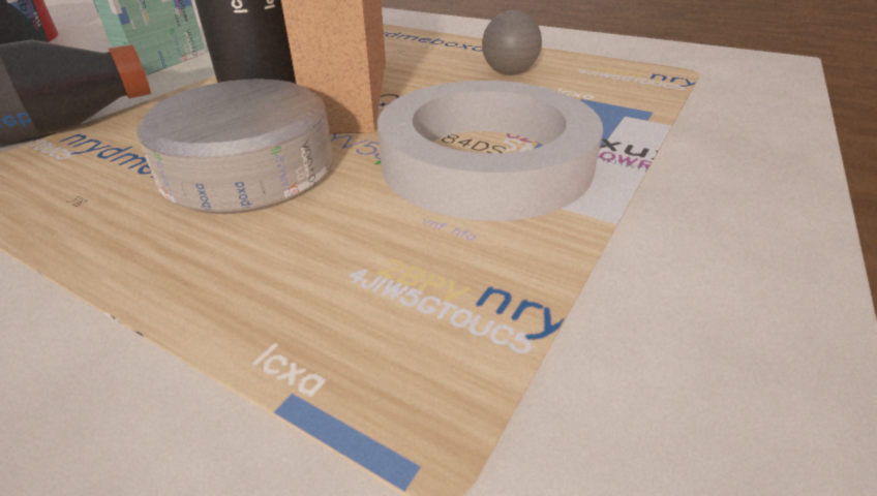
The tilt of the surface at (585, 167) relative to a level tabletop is 89°.
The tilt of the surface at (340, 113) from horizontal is 90°.
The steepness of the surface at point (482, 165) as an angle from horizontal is 0°.
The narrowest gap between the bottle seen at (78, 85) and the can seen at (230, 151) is 0.066 meters.
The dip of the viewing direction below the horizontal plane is 37°.
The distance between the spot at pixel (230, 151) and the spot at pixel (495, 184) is 0.111 meters.
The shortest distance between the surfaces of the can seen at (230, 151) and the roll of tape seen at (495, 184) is 0.025 meters.
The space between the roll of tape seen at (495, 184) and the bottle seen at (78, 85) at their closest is 0.156 meters.
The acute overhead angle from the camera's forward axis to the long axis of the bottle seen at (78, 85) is 56°.
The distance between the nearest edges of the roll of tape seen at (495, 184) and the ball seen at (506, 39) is 0.064 meters.
